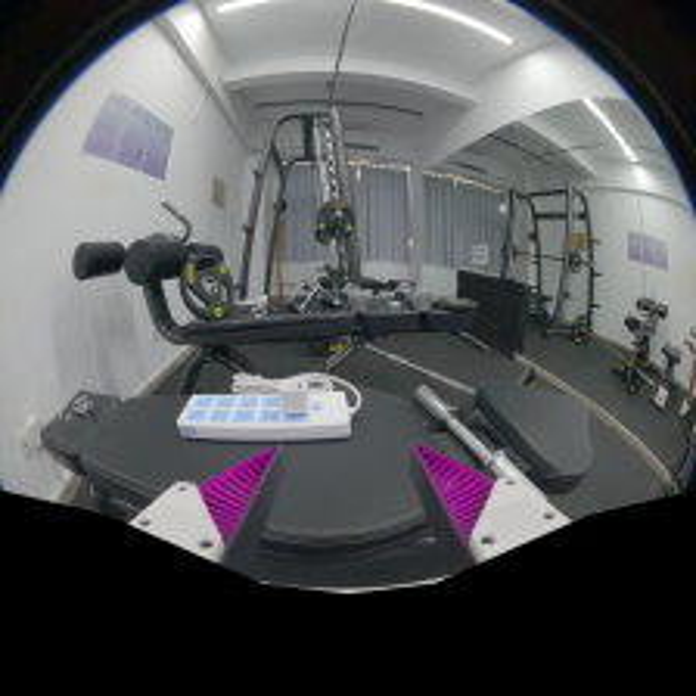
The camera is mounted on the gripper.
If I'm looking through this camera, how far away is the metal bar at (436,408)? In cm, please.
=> About 56.4 cm.
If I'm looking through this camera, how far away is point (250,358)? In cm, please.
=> About 216.9 cm.
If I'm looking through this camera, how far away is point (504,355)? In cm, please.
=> About 224.6 cm.
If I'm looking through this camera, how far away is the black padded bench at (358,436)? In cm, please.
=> About 42.7 cm.
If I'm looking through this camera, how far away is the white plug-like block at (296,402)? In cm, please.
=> About 41.1 cm.
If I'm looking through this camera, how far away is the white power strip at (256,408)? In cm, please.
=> About 43.6 cm.
